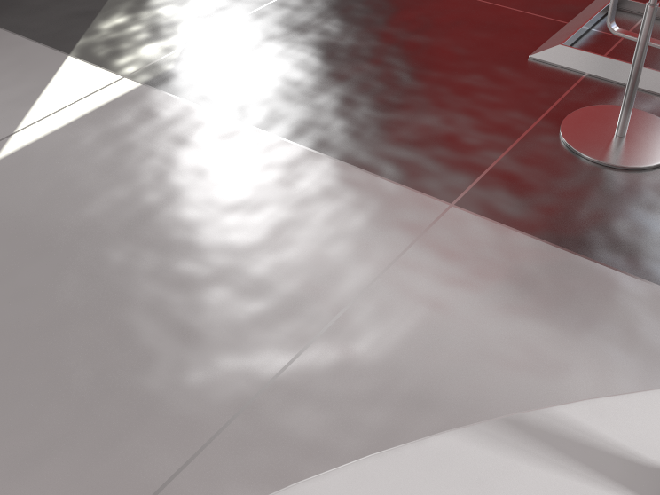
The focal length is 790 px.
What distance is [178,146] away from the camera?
9.13ft

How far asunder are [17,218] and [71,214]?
163 mm

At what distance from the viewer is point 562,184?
2.55 metres

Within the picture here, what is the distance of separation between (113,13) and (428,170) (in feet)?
6.12

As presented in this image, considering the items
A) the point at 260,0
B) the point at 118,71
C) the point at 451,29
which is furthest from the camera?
the point at 260,0

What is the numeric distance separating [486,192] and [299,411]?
104cm

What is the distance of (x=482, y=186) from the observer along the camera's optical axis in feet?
8.38

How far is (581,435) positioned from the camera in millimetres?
726

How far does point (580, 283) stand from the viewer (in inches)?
85.9

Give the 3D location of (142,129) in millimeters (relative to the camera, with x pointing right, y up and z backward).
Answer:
(-673, 422, -2874)

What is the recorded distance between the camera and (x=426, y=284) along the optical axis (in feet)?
7.21

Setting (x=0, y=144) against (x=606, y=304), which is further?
(x=0, y=144)

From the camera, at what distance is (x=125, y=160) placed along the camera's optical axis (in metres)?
2.72

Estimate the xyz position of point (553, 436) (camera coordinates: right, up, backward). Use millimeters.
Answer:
(210, -177, -727)

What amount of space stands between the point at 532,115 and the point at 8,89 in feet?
6.62

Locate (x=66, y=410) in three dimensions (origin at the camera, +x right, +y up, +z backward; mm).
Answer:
(-624, -387, -1891)

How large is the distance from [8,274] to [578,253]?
1.64 metres

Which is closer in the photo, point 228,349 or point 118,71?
point 228,349

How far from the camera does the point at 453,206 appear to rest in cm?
248

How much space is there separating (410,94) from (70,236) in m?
1.38

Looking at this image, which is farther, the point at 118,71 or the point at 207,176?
the point at 118,71

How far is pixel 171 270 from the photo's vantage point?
2.27 meters

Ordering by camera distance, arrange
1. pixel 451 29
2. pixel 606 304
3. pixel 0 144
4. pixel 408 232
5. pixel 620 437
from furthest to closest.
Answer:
pixel 451 29 → pixel 0 144 → pixel 408 232 → pixel 606 304 → pixel 620 437
